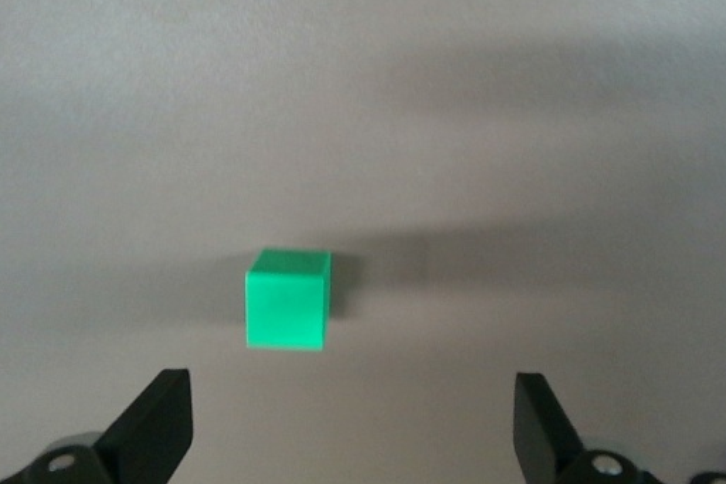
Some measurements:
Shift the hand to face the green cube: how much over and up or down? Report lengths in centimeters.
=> Left: 3.2 cm; up: 1.5 cm.
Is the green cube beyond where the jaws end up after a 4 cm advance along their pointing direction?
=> Yes.
